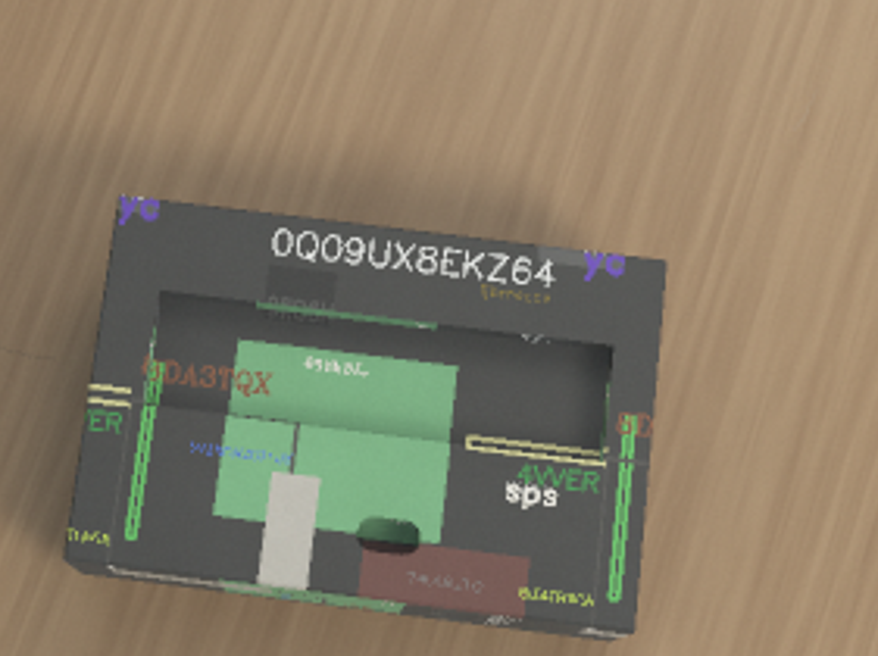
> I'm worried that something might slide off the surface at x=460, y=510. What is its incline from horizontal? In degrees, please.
0°
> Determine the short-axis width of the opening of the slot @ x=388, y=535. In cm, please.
0.5 centimetres
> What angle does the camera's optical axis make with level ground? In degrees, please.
77°
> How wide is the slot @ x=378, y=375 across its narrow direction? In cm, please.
1.9 centimetres
